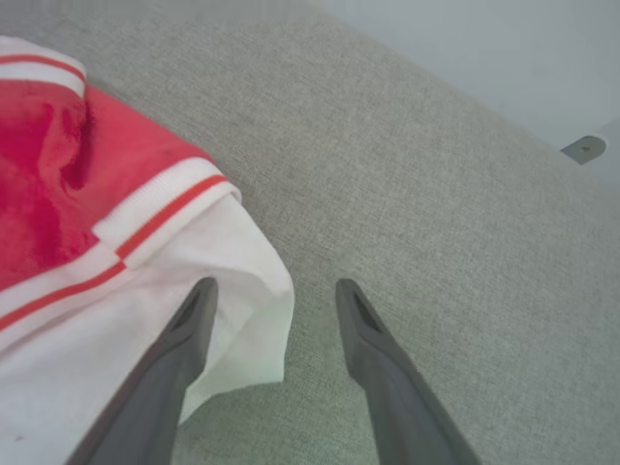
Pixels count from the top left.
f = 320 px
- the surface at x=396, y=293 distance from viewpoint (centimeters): 16.4
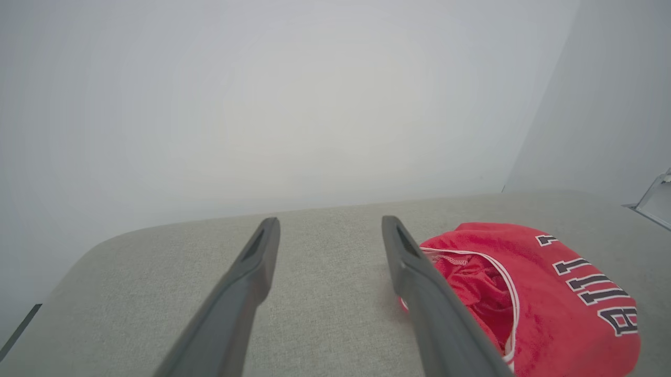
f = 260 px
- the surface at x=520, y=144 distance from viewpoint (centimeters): 72.9
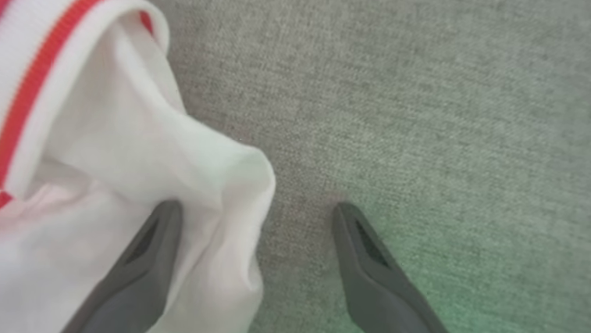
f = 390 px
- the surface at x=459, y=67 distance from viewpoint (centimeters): 11.0
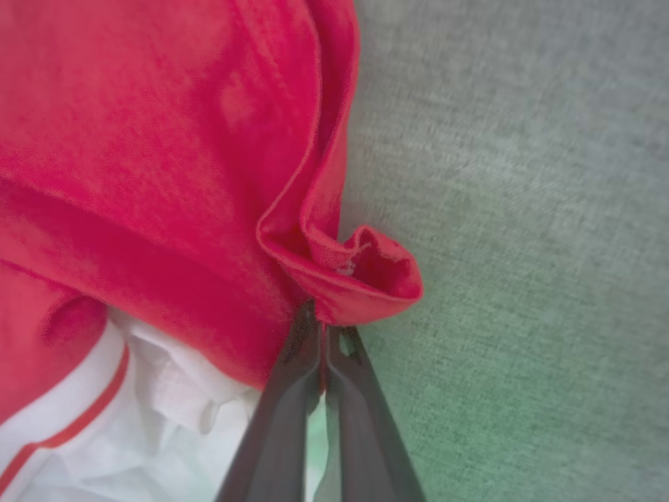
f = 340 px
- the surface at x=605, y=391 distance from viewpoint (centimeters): 9.9
